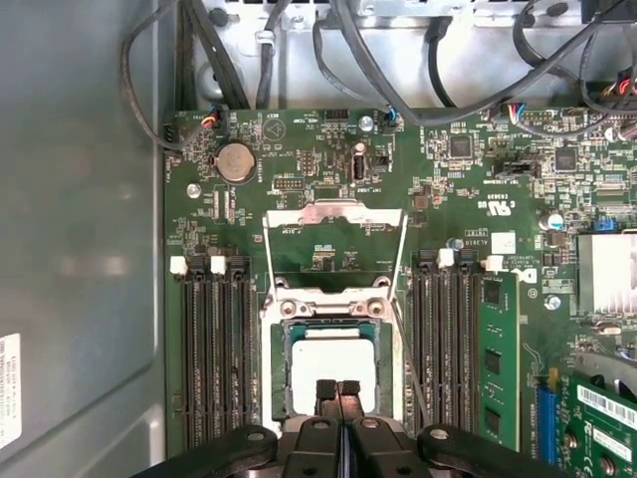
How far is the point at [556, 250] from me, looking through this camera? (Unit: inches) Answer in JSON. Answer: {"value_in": 8.4}
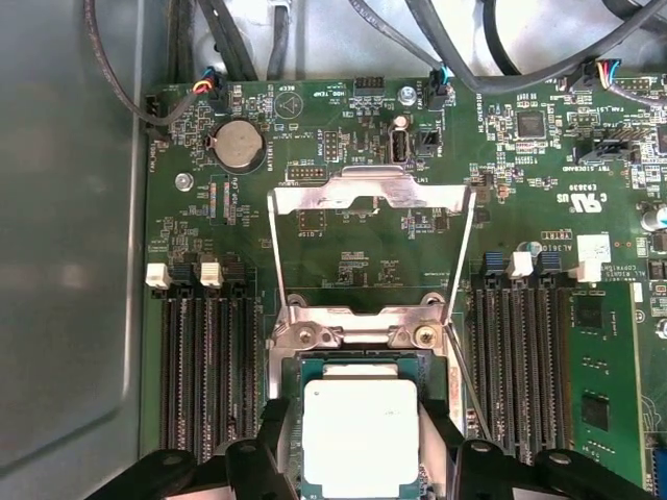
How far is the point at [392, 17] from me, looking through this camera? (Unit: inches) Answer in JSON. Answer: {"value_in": 7.6}
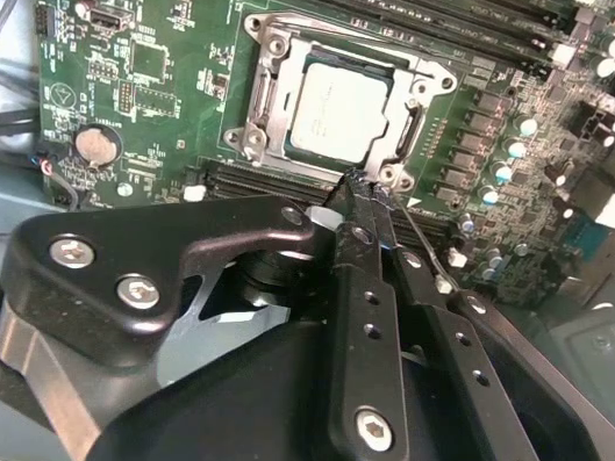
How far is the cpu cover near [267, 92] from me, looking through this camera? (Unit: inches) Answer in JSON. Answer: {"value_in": 8.6}
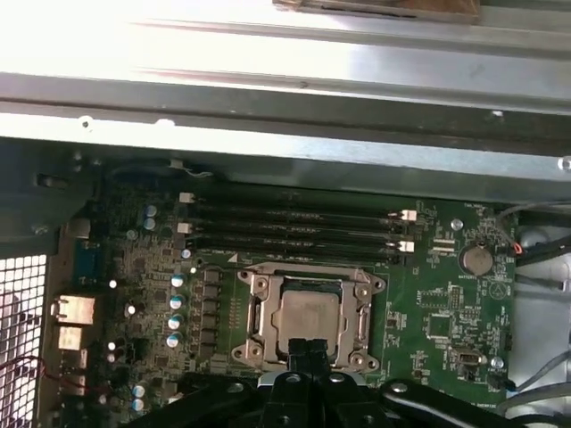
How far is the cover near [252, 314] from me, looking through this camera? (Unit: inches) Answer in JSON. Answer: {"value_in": 9.5}
